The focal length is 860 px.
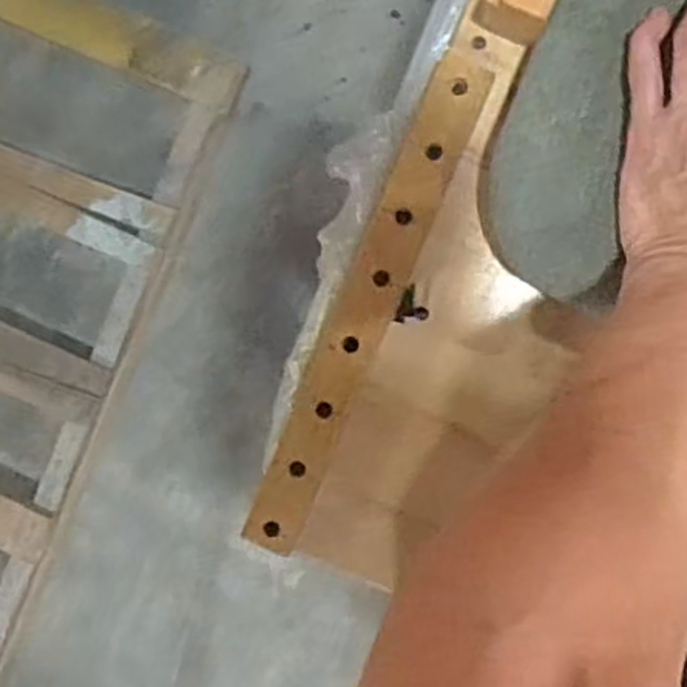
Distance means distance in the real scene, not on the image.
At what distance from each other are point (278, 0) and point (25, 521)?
32.37 inches

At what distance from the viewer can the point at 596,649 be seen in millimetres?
219

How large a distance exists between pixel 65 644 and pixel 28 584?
0.122m

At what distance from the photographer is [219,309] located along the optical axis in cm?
131.4

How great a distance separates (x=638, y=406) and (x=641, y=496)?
0.144 feet

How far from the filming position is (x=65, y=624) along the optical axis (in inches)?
52.20

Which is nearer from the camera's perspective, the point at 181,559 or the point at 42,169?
the point at 42,169

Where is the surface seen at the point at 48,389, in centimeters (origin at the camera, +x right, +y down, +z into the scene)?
(-41.5, 6.4, 122.9)

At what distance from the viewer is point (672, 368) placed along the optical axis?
31.2 cm

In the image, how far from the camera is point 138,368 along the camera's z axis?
48.87 inches

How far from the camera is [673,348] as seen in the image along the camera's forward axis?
0.321m

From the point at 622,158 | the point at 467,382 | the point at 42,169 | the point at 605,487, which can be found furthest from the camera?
the point at 42,169

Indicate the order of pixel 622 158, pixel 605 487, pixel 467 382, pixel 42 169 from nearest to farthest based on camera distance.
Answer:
pixel 605 487, pixel 622 158, pixel 467 382, pixel 42 169

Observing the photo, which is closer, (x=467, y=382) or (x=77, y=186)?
(x=467, y=382)

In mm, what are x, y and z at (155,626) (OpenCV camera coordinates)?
(-294, 441, 1381)

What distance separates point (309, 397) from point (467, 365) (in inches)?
3.62

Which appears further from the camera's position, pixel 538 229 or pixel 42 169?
pixel 42 169

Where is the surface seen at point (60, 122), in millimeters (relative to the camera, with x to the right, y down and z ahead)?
(-427, -335, 1301)

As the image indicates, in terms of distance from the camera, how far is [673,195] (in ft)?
1.267

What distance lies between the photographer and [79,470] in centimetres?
125.7

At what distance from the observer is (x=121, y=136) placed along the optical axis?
132.7 cm

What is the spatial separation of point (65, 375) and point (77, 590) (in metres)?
0.341

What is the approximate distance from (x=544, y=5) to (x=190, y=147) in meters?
0.815
